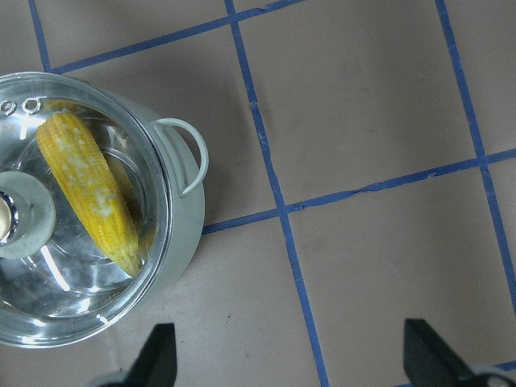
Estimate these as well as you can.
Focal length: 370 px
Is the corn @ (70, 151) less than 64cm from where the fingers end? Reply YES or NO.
YES
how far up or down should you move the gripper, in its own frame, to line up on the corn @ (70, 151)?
8.1cm up
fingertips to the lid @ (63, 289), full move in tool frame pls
22.3cm left, 6.7cm down, 23.4cm forward
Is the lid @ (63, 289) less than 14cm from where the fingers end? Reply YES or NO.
NO
